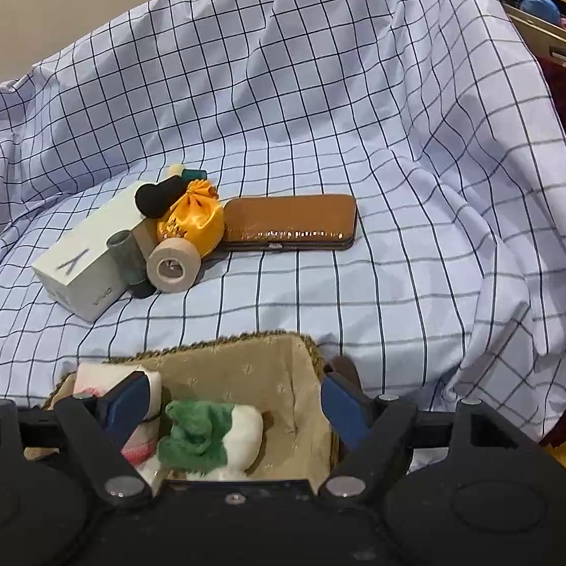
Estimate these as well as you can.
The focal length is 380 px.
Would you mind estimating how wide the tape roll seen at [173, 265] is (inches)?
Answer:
around 1.9 in
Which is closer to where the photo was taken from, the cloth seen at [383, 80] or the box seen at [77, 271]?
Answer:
the box
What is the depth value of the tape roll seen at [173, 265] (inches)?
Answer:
around 14.6 in
